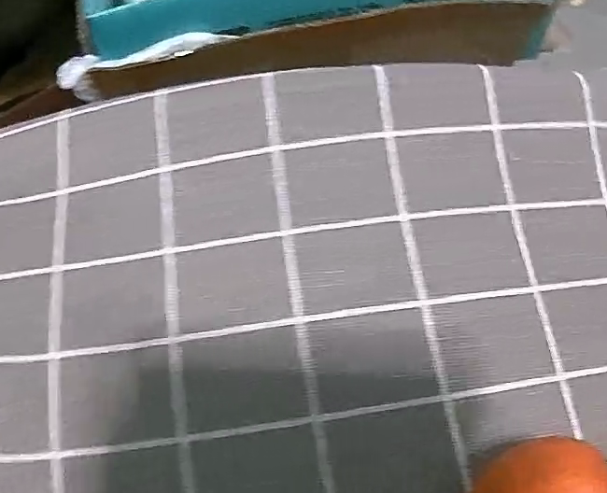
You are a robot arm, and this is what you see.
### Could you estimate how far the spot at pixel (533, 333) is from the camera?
0.179 metres

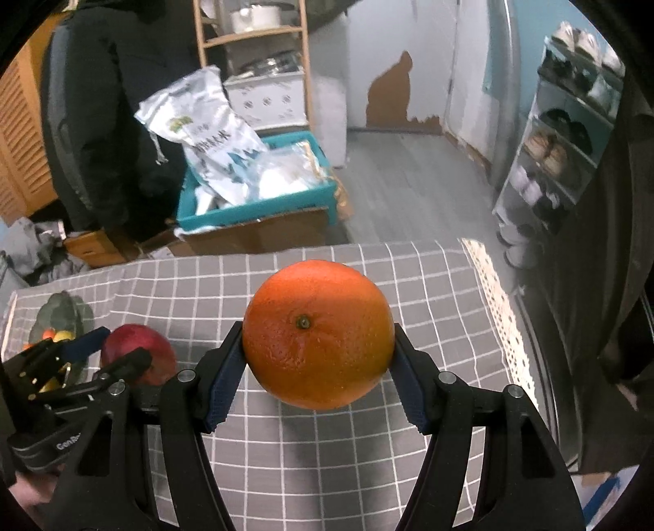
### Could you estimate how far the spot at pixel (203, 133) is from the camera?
0.474 metres

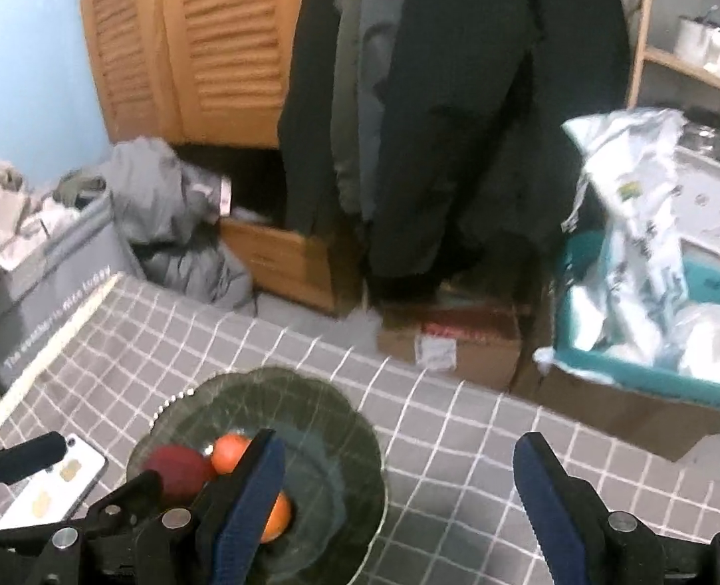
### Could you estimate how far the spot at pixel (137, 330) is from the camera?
0.494 metres

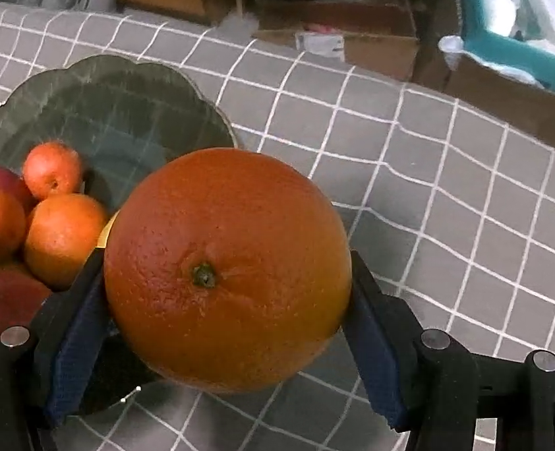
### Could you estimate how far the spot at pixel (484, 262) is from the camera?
0.233 metres

